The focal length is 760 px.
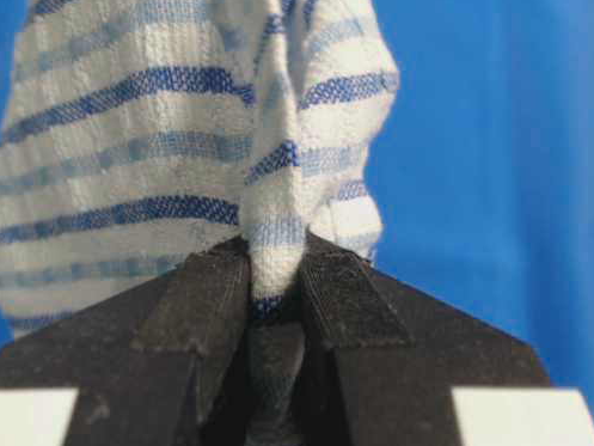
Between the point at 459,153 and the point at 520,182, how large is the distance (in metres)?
0.034

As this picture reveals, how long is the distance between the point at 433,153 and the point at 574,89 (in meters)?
0.088

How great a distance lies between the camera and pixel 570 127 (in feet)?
1.334

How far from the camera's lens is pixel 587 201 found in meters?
0.389

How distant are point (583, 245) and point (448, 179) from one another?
7.3 cm

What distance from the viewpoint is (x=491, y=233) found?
0.381 m

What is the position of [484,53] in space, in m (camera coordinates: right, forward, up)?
(0.104, 0.426, 0.094)

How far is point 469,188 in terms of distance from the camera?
0.393m

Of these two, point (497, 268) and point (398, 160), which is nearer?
point (497, 268)

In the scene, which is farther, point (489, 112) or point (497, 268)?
point (489, 112)

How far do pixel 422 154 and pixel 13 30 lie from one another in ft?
0.795

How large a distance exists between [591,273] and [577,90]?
10.6 cm

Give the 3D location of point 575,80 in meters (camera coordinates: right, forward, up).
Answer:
(0.152, 0.418, 0.077)

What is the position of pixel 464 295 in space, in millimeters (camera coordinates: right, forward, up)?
(31, 142, -13)

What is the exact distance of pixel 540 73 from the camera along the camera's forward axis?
0.420 metres

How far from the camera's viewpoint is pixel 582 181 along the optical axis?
394 millimetres

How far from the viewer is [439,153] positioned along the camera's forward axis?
40.1cm

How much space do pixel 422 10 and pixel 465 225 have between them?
136 mm

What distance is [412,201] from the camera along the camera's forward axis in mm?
389

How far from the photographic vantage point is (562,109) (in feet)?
1.349
